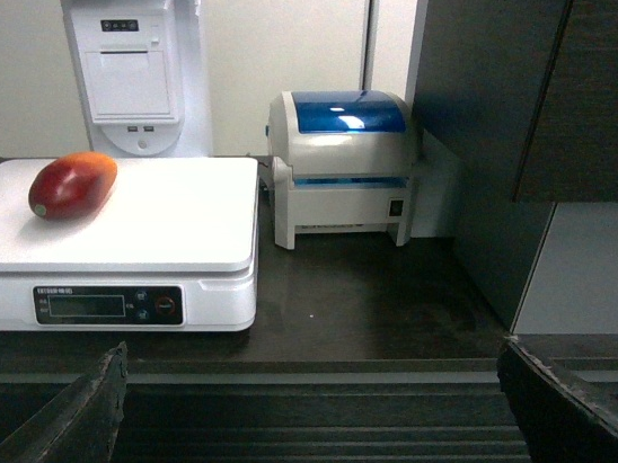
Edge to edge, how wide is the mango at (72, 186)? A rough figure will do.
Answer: 7 cm
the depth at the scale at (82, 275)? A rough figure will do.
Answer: 39 cm
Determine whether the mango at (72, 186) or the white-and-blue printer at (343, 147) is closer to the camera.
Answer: the mango
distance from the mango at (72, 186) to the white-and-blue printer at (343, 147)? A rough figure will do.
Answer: 29 cm
